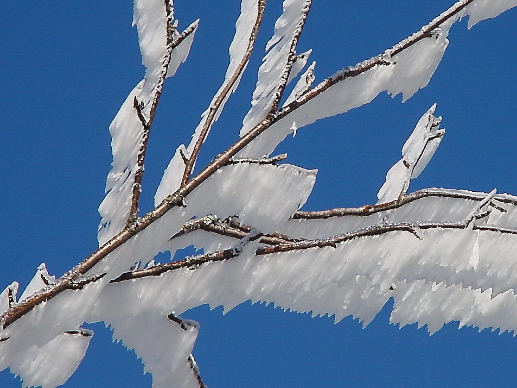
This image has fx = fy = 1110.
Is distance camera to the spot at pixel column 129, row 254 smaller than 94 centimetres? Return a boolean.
True
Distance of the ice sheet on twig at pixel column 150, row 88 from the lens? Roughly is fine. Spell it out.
Seventy-two centimetres.
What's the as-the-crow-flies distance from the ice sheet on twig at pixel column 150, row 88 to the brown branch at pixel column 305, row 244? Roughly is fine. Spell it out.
Fourteen centimetres.
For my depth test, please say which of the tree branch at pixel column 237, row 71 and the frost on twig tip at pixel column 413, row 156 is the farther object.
The frost on twig tip.
